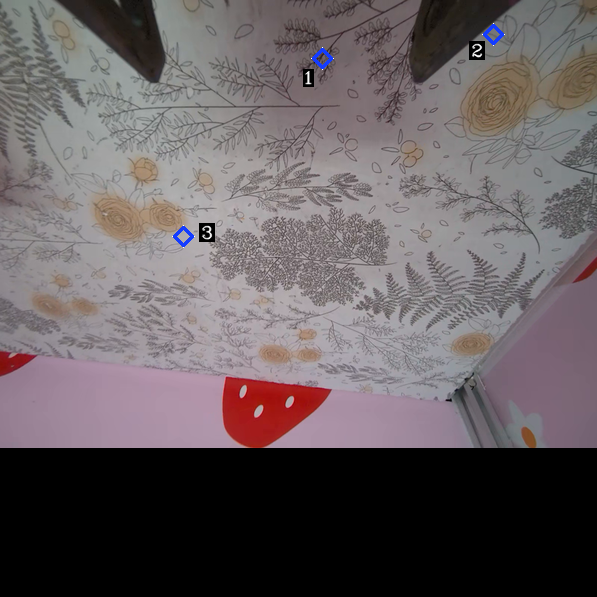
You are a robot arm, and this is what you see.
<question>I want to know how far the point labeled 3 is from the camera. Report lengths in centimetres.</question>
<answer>21.2 centimeters</answer>
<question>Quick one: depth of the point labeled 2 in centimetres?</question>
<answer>13.3 centimeters</answer>
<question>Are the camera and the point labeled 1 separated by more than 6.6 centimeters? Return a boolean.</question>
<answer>True</answer>
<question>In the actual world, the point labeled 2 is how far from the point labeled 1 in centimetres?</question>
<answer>8.9 centimeters</answer>
